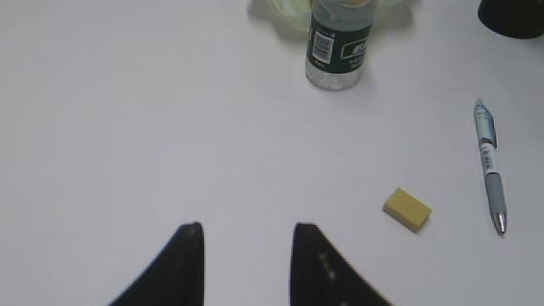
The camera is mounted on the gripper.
open gripper how much for the eraser? Roughly is fine.
23 mm.
distance from camera to the pen?
[a] 850 mm [b] 412 mm
[b]
